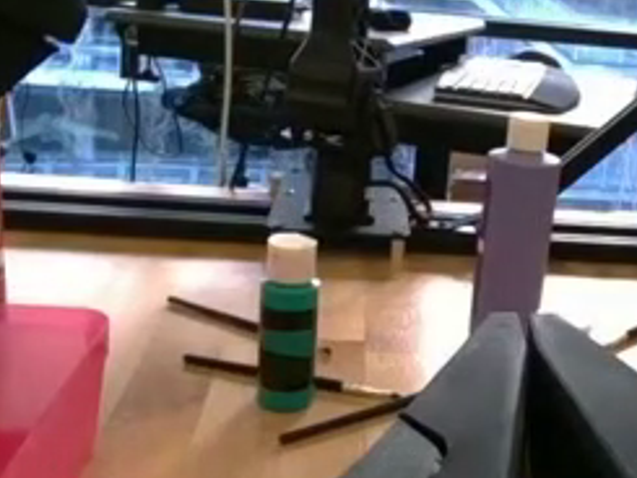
Taking depth into account, the point at (352, 281) and the point at (523, 146) are 202 mm apart.
The photo places the point at (157, 250) at a depth of 748 mm.
The point at (349, 455) lies at a distance from the point at (289, 42) of about 838 mm.
The camera's distance to the point at (583, 131) comes out to 1054 mm.
Of the point at (352, 281) and the point at (560, 113), the one sitting further away is the point at (560, 113).
